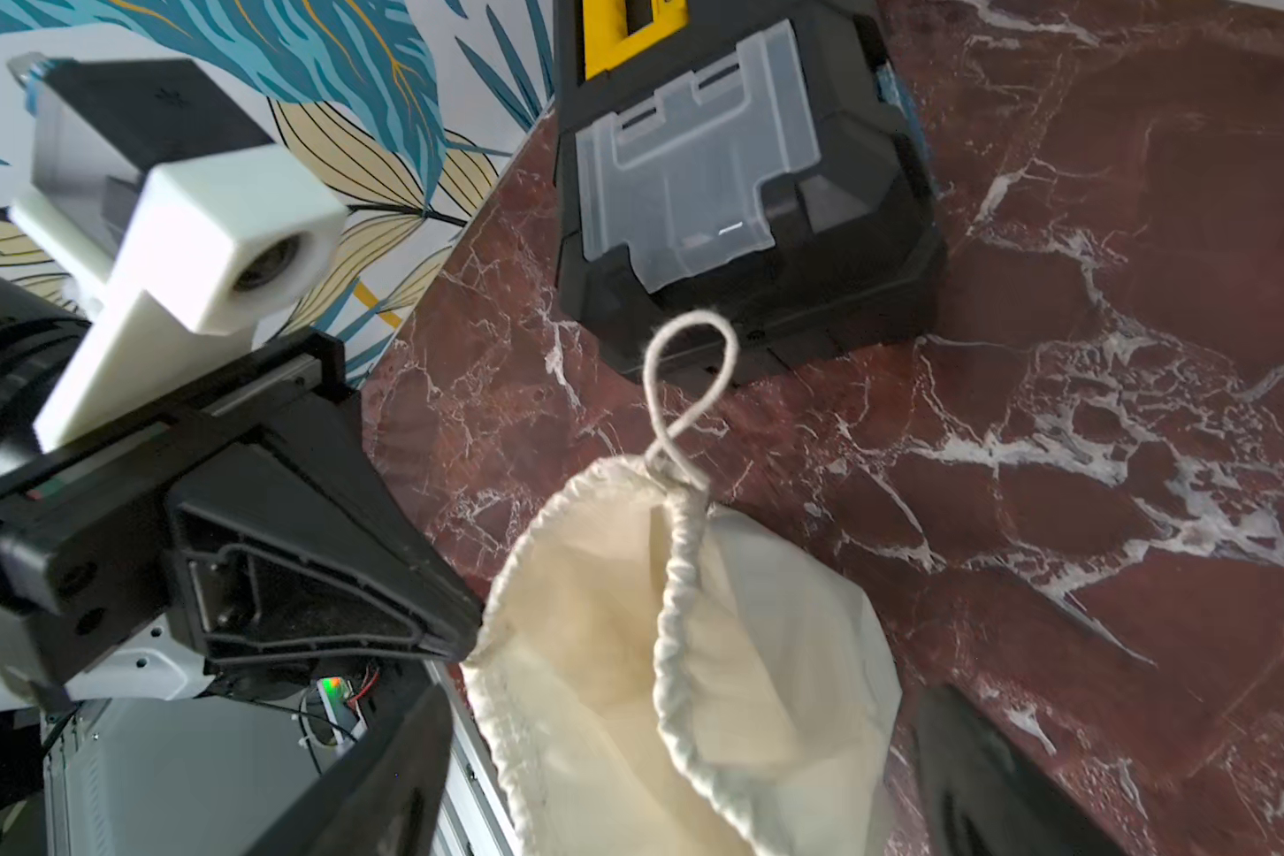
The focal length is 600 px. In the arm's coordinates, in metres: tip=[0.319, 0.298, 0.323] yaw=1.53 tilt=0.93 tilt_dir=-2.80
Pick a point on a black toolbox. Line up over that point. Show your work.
Black toolbox: at (741, 171)
Spot straight below the gripper: (912, 651)
Error right in the image ≈ -0.030 m
Error up in the image ≈ 0.199 m
Image right, in the arm's axes = (cos(yaw), sin(yaw)) = (cos(1.53), sin(1.53)) = (0.041, 0.999)
Image up, in the arm's axes = (-sin(yaw), cos(yaw)) = (-0.999, 0.041)
Move = error right · image right + error up · image up = -0.030 · (0.041, 0.999) + 0.199 · (-0.999, 0.041) = (-0.200, -0.022) m
Goal = tip + move = (0.319, 0.298) + (-0.200, -0.022) = (0.119, 0.276) m
Distance to move = √((-0.200)² + (-0.022)²) = 0.201 m
Lined up already (within 0.02 m)? 0.201 ≥ 0.02, so no
